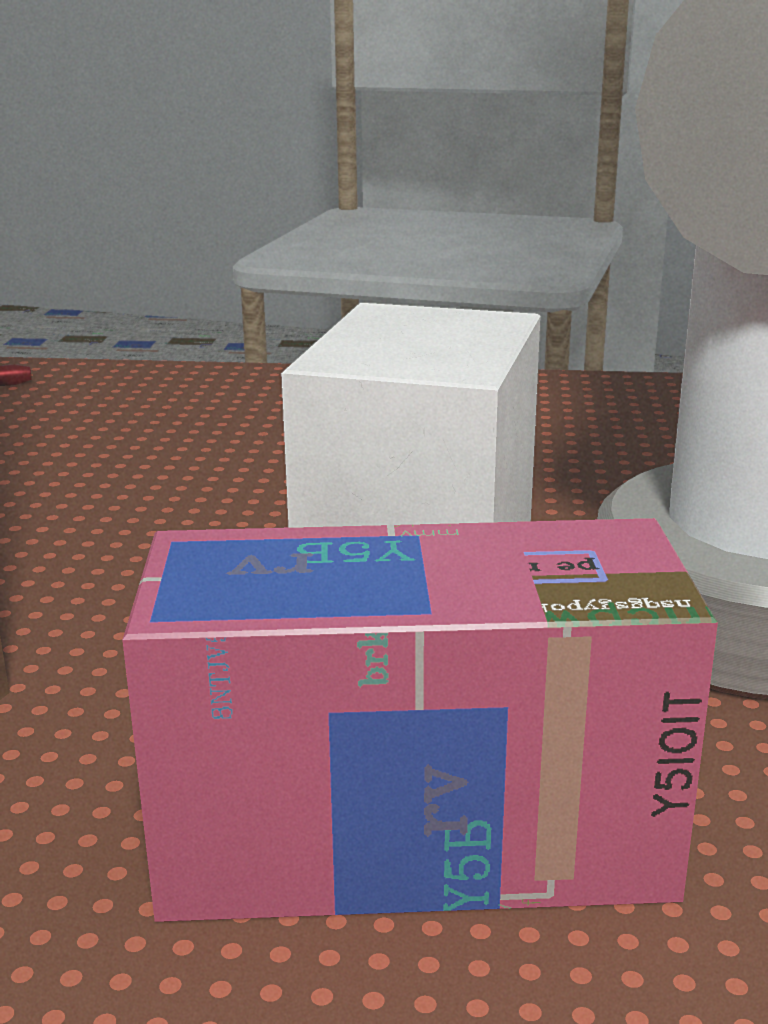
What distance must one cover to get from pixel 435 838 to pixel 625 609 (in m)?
0.06

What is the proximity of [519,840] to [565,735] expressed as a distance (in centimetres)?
2.8

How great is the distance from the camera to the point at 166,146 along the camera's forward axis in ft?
9.16

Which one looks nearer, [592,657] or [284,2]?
[592,657]

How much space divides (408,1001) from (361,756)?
1.93 inches

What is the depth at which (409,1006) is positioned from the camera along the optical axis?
0.775 feet

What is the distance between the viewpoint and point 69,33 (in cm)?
274.8

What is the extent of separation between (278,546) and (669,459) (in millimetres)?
274

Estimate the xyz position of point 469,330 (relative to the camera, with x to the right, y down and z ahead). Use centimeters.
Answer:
(2.4, -5.2, 34.0)

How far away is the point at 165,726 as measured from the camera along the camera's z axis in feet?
0.78

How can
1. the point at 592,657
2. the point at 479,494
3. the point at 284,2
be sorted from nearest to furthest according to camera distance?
the point at 592,657
the point at 479,494
the point at 284,2

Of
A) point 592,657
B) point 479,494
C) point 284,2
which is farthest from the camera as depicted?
point 284,2

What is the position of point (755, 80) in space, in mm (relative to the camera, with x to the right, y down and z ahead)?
(86, -100, 278)

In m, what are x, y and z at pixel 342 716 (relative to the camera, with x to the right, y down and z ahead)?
(-0.008, 0.041, 0.237)

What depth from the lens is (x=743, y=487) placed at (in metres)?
0.33

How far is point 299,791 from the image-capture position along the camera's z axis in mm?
244

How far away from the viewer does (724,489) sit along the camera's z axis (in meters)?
0.33

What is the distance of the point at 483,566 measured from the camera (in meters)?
0.25

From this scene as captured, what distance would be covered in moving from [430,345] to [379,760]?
129 millimetres

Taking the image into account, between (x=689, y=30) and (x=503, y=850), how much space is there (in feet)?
0.63

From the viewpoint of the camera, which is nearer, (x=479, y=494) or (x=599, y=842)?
(x=599, y=842)

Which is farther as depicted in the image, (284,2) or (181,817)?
(284,2)

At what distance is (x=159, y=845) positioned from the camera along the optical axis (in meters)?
0.25
